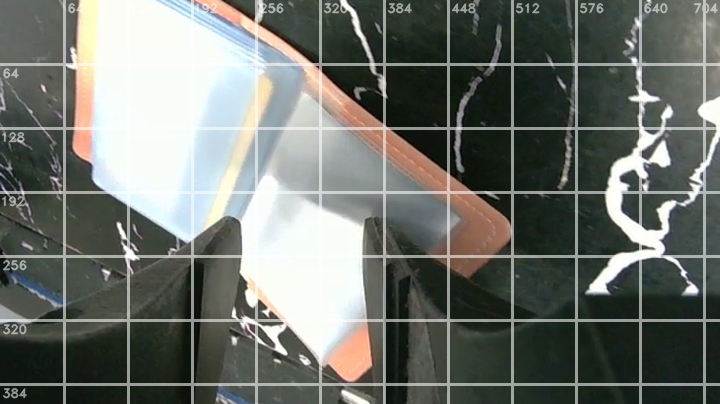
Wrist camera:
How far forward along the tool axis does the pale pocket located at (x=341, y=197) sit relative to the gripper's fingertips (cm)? 0.8 centimeters
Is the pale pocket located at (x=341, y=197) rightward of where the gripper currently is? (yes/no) yes
